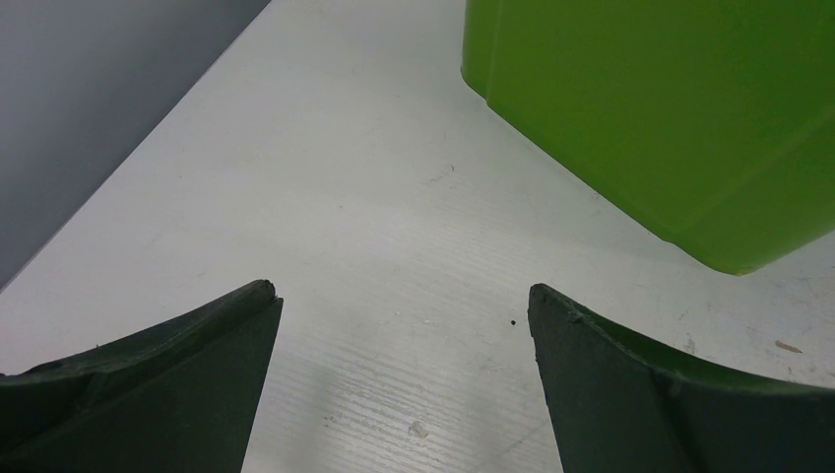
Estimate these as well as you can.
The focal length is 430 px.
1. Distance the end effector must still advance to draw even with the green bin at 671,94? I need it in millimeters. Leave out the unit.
93
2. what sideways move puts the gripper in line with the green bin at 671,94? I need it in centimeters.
12.0 to the right
